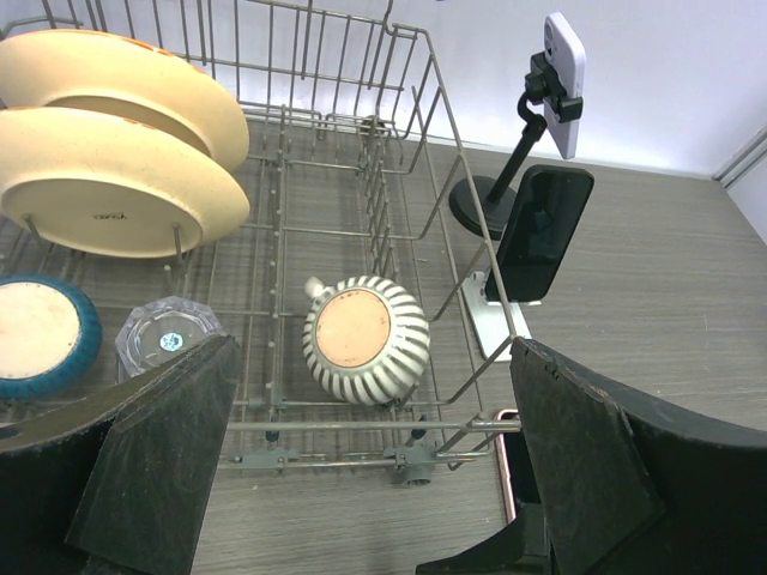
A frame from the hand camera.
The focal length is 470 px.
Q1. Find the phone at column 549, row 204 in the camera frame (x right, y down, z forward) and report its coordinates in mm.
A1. (155, -81, 440)

